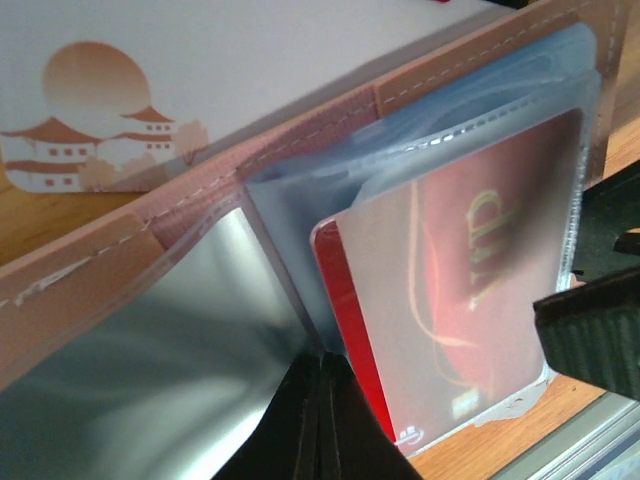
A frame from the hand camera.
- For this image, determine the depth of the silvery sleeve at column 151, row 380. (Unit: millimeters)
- 73 millimeters
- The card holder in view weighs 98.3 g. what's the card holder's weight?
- The card holder weighs 98.3 g.
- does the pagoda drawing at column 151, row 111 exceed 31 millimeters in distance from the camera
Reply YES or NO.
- YES
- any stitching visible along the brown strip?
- Yes, there's a line of stitching.
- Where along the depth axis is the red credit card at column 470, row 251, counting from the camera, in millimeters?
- 79 millimeters
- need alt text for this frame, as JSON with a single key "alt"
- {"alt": "Black gripper fingers near a card in a clear plastic sleeve of a stitched brown holder on a wooden surface"}
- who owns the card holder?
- Can't tell who owns it from the photo.
